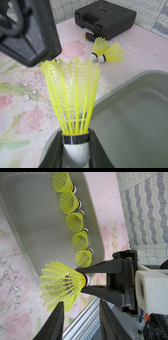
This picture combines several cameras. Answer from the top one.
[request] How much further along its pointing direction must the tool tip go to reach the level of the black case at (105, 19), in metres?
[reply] 0.405 m.
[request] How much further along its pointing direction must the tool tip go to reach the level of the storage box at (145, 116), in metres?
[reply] 0.114 m.
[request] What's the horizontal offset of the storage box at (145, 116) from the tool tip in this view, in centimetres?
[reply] Close to 17.6 cm right.
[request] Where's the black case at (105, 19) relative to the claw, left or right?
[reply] Right, no doubt.
